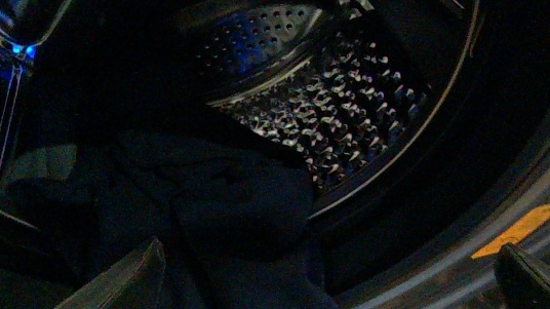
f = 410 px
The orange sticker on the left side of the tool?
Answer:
No.
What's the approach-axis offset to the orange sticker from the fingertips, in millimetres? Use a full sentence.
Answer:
The remaining forward travel before the fingers are even with the orange sticker is 137 millimeters.
